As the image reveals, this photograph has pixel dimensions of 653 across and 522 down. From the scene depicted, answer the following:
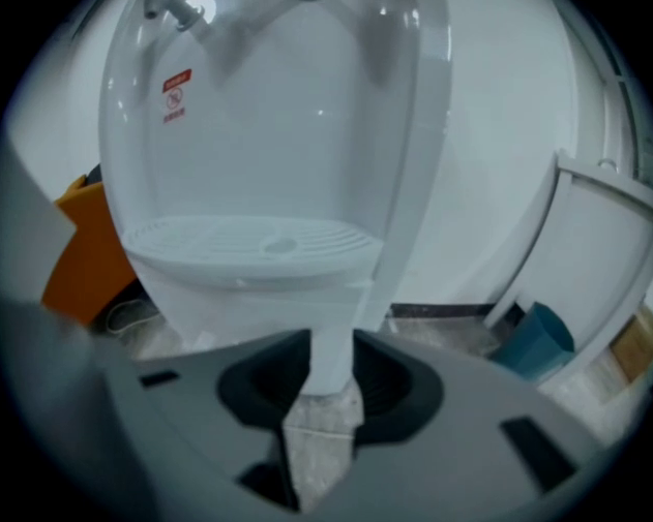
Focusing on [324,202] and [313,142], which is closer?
[313,142]

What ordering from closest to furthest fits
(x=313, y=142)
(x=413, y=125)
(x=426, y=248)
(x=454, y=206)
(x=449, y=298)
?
(x=413, y=125), (x=313, y=142), (x=454, y=206), (x=426, y=248), (x=449, y=298)

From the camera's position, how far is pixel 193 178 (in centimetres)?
9.4

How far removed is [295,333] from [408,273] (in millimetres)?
450

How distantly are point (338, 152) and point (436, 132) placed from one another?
0.199ft

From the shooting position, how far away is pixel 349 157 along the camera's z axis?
9.2cm

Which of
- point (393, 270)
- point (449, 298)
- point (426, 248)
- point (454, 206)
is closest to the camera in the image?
point (393, 270)

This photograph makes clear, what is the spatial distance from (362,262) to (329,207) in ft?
0.158

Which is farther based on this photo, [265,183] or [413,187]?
[265,183]

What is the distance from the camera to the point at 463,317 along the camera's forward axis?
0.572 m

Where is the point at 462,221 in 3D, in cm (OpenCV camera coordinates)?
(37.6, -10.6, 34.2)

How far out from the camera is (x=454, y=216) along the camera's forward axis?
0.338m

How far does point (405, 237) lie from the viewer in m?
0.094

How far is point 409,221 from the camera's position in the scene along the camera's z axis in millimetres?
88

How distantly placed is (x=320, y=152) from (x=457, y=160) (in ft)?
1.297

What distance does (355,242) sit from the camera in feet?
0.335

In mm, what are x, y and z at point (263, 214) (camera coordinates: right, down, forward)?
(-49, -36, 114)

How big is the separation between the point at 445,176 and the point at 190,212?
0.471 metres

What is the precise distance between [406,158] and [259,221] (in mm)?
108

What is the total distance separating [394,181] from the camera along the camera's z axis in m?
0.080

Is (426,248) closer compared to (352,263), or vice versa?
(352,263)

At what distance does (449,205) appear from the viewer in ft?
1.063

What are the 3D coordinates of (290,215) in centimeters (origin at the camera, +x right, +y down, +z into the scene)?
(-2.8, -3.5, 11.5)
